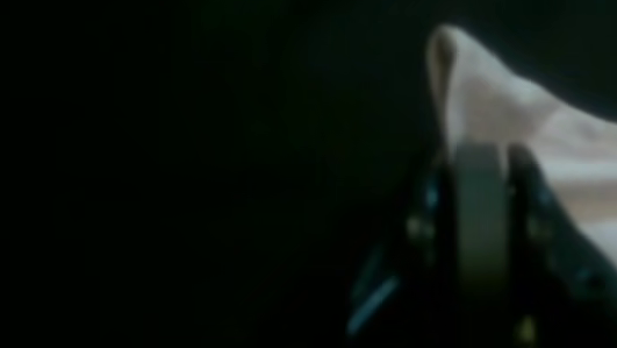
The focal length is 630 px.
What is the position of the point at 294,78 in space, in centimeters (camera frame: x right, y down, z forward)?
(-0.3, -3.0, 20.8)

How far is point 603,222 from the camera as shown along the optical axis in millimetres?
147

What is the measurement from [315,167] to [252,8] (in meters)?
0.062

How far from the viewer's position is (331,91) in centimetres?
20.2

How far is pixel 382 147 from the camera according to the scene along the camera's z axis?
0.622ft

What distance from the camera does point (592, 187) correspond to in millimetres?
150

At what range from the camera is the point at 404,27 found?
0.202 meters

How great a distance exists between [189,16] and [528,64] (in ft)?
0.370

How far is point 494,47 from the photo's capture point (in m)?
0.191

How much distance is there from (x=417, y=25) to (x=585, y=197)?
0.267ft

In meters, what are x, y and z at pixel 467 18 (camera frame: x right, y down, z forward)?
(0.050, -0.049, 0.197)

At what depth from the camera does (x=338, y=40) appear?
0.208 m

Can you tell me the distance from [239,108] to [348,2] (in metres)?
0.049

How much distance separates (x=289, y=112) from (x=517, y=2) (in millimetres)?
79

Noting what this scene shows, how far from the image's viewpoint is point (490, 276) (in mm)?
92

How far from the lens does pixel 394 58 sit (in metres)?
0.199

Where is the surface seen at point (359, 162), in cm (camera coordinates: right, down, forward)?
(1.6, -0.3, 19.0)

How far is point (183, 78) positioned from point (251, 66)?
0.074ft
